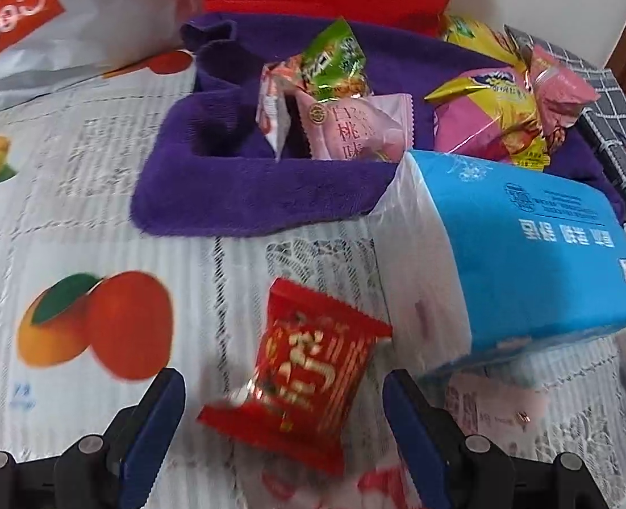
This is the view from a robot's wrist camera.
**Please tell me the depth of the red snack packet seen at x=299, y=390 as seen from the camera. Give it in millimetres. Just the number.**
113

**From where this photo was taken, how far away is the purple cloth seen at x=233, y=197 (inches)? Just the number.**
5.9

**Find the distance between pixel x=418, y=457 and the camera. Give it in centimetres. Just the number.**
7.9

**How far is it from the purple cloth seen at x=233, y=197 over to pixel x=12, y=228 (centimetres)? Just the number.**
13.9

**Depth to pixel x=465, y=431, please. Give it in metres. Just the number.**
0.117

